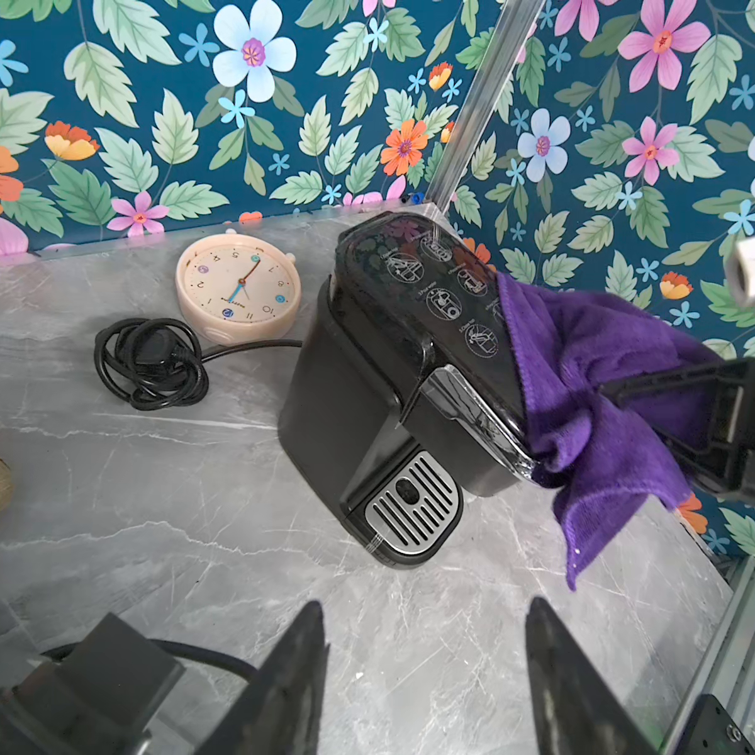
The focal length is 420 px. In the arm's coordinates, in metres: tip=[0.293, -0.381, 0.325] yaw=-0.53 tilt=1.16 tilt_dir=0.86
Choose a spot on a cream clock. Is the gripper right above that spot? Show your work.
Cream clock: at (238, 290)
Spot straight below the gripper: (278, 695)
Gap right in the picture ≈ -0.118 m
Gap up in the picture ≈ 0.333 m
Picture right, in the arm's axes = (cos(yaw), sin(yaw)) = (cos(-0.53), sin(-0.53)) = (0.863, -0.506)
Picture up, in the arm's axes = (-sin(yaw), cos(yaw)) = (0.506, 0.863)
Move = gap right × picture right + gap up × picture up = -0.118 × (0.863, -0.506) + 0.333 × (0.506, 0.863) = (0.067, 0.347) m
New position = tip + move = (0.293, -0.381) + (0.067, 0.347) = (0.360, -0.034) m
Length of the move = √(0.067² + 0.347²) = 0.353 m
Lined up (within 0.02 m)? 0.353 ≥ 0.02, so no
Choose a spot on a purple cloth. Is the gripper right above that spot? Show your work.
Purple cloth: at (587, 391)
Spot straight below the gripper: (278, 695)
Gap right in the picture ≈ 0.116 m
Gap up in the picture ≈ 0.125 m
Picture right, in the arm's axes = (cos(yaw), sin(yaw)) = (cos(-0.53), sin(-0.53)) = (0.863, -0.506)
Picture up, in the arm's axes = (-sin(yaw), cos(yaw)) = (0.506, 0.863)
Move = gap right × picture right + gap up × picture up = 0.116 × (0.863, -0.506) + 0.125 × (0.506, 0.863) = (0.163, 0.049) m
New position = tip + move = (0.293, -0.381) + (0.163, 0.049) = (0.456, -0.332) m
Length of the move = √(0.163² + 0.049²) = 0.170 m
Lined up (within 0.02 m)? 0.170 ≥ 0.02, so no
